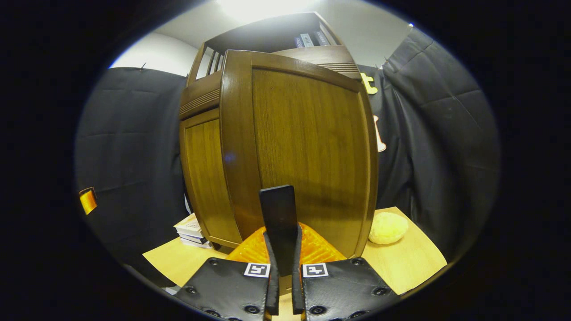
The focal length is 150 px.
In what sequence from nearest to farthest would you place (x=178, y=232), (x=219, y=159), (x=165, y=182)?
1. (x=219, y=159)
2. (x=178, y=232)
3. (x=165, y=182)

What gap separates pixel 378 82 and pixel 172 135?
1809mm

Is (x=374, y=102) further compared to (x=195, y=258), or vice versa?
(x=374, y=102)

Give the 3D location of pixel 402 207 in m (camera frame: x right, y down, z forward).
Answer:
(0.890, 0.384, 0.787)

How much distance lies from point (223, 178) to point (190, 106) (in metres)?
0.287

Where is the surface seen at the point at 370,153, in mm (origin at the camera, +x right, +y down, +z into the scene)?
(171, -24, 256)

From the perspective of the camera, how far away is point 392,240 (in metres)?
0.375

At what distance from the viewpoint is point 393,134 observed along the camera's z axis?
0.881 m

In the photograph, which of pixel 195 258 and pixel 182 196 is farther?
pixel 182 196

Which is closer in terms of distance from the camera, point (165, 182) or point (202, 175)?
point (202, 175)

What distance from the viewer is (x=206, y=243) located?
48.4 centimetres

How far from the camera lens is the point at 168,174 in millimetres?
803

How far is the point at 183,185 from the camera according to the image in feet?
2.943

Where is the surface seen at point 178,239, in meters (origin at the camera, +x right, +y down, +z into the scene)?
(-0.589, 0.465, 0.507)

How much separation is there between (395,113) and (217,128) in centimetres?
121.7

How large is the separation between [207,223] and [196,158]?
0.262 metres

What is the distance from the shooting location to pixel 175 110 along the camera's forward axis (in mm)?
838

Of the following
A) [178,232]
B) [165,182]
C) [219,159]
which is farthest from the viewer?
[165,182]

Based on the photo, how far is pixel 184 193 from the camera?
893 millimetres

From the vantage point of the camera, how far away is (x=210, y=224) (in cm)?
40.8

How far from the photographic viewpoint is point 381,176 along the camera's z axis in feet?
3.065

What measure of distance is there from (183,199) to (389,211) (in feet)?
4.783

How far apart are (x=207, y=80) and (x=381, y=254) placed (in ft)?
3.048
